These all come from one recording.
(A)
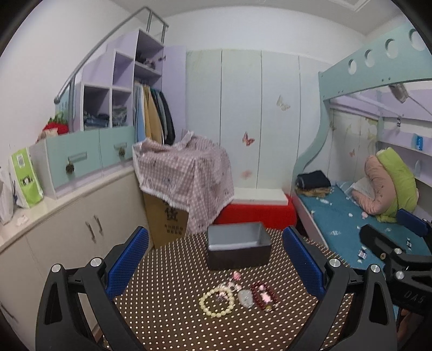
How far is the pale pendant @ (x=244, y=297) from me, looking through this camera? 0.3 m
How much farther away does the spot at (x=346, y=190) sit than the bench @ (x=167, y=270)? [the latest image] 1.0 m
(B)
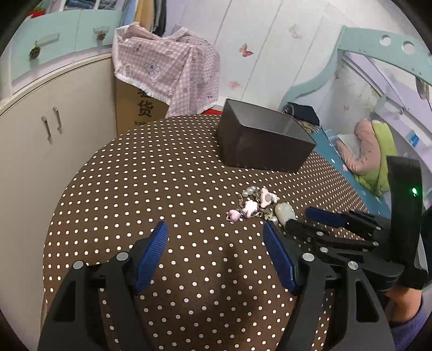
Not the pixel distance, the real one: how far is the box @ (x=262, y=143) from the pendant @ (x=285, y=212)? 0.1 m
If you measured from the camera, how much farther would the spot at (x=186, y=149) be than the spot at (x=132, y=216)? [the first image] 0.4 m
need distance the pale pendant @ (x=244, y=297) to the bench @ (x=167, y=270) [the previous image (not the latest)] 0.2 m
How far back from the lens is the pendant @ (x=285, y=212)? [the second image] 0.2 m
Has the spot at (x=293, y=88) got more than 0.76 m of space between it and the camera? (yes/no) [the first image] yes
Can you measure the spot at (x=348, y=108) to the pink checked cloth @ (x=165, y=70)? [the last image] 1.9 m
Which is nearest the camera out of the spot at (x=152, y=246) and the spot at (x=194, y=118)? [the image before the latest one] the spot at (x=152, y=246)
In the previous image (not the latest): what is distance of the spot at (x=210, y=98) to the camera 1.5 m
